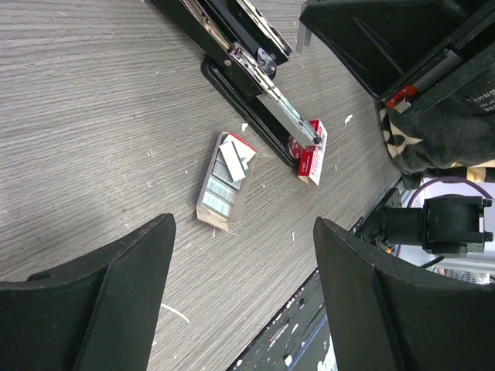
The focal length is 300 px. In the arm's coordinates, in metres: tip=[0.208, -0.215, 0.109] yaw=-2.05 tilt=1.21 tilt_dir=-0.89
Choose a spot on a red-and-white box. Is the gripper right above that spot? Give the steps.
Red-and-white box: pixel (312, 158)
Going straight down, the gripper lands at: (146, 223)
Error right in the image ≈ 0.177 m
Error up in the image ≈ 0.075 m
Image right, in the arm's axes = (cos(yaw), sin(yaw)) = (cos(-2.05), sin(-2.05)) = (-0.461, -0.887)
Image up, in the arm's axes = (-sin(yaw), cos(yaw)) = (0.887, -0.461)
Move = error right × image right + error up × image up = 0.177 × (-0.461, -0.887) + 0.075 × (0.887, -0.461) = (-0.015, -0.192) m
New position = tip + move = (0.208, -0.215) + (-0.015, -0.192) = (0.193, -0.407) m
Length of the move = √((-0.015)² + (-0.192)²) = 0.193 m
Lined up (within 0.02 m)? 0.193 ≥ 0.02, so no
